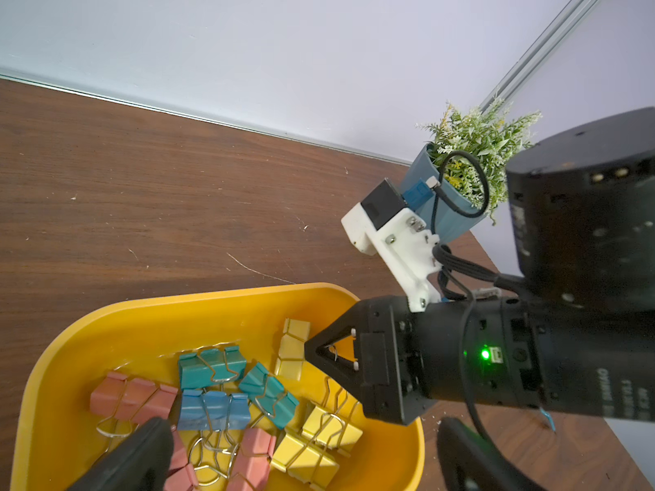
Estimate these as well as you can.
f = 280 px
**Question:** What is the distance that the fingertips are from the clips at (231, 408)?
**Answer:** approx. 14.7 cm

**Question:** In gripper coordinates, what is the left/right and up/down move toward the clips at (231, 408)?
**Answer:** left 5.5 cm / down 10.5 cm

